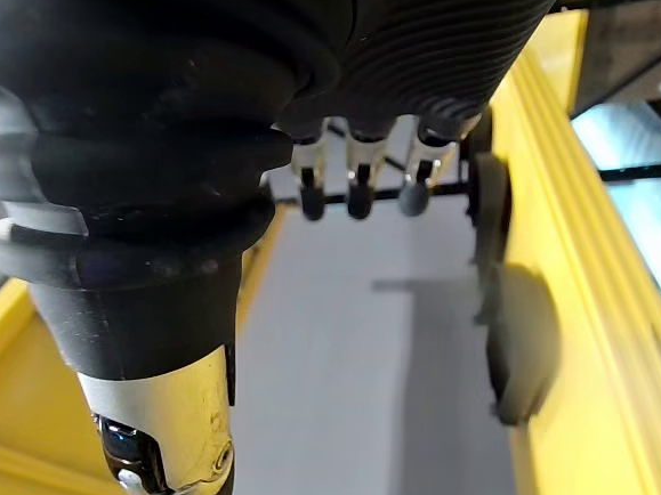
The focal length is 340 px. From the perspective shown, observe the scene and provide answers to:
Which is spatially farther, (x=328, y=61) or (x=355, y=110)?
(x=355, y=110)

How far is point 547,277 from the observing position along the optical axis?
0.359m

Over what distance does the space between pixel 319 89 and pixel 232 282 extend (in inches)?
1.74

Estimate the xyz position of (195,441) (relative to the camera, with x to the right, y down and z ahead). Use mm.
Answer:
(-32, 46, 79)

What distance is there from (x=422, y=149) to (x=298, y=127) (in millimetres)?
65

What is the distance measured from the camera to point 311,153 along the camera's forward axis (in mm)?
147

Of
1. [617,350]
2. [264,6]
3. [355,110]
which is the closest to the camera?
[264,6]

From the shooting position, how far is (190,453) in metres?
0.080

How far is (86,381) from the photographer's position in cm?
6.6

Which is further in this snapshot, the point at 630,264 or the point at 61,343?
the point at 630,264

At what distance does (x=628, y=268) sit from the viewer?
27.5cm

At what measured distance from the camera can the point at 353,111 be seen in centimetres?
10.5

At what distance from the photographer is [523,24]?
0.259ft

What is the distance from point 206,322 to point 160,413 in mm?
24

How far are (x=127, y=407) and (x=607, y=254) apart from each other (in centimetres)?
34.5

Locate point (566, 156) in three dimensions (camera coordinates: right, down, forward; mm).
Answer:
(248, -95, 378)

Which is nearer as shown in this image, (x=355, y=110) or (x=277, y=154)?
(x=277, y=154)

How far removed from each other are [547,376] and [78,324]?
0.426 meters

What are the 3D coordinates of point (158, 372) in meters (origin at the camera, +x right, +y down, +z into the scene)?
(-0.034, 0.025, 0.067)

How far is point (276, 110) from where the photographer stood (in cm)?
6.7

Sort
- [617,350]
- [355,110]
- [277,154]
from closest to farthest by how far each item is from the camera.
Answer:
[277,154] < [355,110] < [617,350]

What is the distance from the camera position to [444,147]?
0.507 feet
